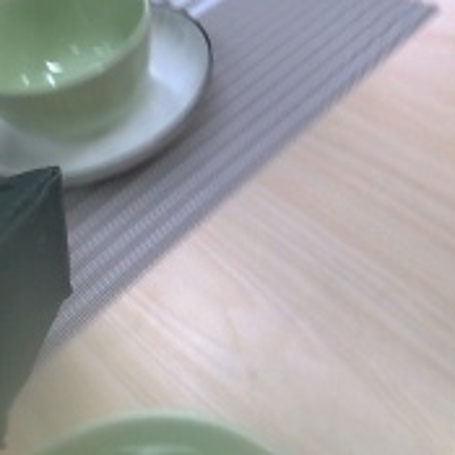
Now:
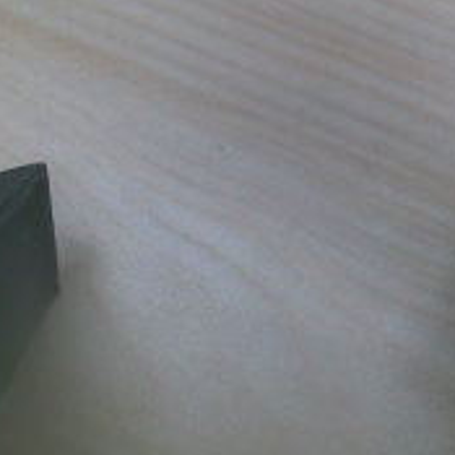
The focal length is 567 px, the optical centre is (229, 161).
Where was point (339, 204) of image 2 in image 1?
out of view
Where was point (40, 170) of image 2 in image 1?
on the gripper
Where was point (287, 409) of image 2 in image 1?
out of view
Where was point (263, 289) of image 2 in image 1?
out of view
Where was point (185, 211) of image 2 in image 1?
out of view
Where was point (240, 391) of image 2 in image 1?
out of view
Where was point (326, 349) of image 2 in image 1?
out of view
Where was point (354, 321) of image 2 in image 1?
out of view
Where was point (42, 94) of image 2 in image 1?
out of view
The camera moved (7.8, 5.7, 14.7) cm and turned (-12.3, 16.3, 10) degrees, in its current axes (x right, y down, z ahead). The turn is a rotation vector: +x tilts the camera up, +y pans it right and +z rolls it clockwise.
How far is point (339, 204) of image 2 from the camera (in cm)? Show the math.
Same point in image 1: out of view, so can't triangulate
Estimated depth ≈ 10.9 cm
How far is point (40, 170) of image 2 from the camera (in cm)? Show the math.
Same point in image 1: it moves with the camera, so can't triangulate
Estimated depth ≈ 8.5 cm
